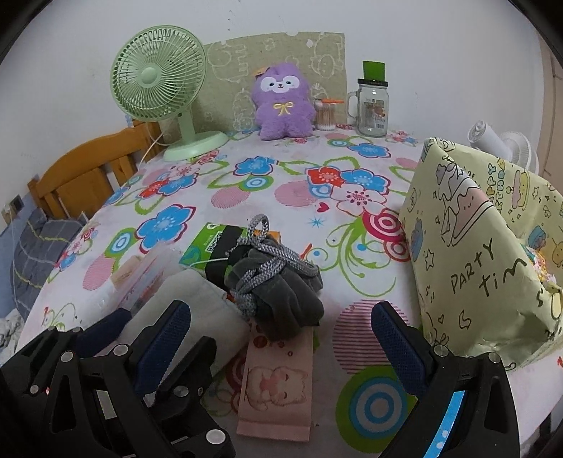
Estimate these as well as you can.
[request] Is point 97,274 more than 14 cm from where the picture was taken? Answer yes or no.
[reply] yes
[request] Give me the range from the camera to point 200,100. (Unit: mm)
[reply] Depth: 530 mm.
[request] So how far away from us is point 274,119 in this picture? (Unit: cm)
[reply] Close to 44.7 cm.
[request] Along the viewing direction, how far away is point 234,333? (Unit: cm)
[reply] Point 234,333 sits about 12.5 cm away.
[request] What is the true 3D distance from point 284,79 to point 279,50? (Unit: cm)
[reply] I'd say 12.3 cm.
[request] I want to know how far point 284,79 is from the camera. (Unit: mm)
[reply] Estimated at 442 mm.
